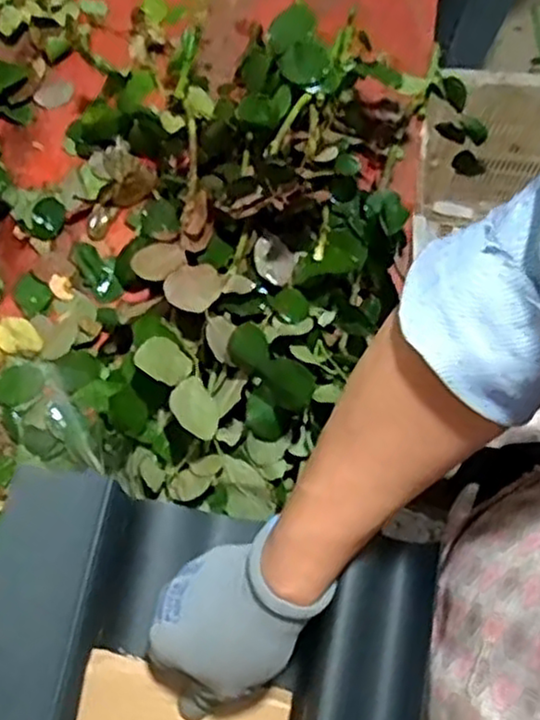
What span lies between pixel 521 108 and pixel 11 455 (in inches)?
47.77

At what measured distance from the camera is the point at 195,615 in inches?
16.46

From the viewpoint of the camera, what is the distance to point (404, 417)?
0.348 m

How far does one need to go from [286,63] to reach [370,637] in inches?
18.06

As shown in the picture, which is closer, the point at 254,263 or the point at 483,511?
the point at 483,511

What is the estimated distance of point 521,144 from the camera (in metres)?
1.558

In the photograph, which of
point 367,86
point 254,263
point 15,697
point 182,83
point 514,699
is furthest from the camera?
point 367,86

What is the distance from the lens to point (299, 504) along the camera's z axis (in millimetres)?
378

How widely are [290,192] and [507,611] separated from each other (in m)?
0.372

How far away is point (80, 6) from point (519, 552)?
70.6cm

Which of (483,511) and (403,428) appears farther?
(483,511)

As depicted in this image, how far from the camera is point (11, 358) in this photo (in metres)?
0.638

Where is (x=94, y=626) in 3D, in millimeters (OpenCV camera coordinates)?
(-123, 188, 494)

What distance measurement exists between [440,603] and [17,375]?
409mm

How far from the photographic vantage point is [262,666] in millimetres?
400

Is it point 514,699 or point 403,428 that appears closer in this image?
point 514,699

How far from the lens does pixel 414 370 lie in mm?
336

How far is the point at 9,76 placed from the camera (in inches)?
29.00

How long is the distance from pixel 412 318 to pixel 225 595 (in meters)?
0.203

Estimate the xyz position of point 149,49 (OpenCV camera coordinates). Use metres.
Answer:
(-0.123, -0.314, 0.760)

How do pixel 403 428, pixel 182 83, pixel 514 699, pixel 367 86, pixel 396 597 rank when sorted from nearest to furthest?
1. pixel 514 699
2. pixel 403 428
3. pixel 396 597
4. pixel 182 83
5. pixel 367 86

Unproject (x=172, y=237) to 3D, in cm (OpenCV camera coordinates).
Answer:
(-8.1, -10.0, 60.8)

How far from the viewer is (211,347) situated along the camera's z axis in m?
0.542
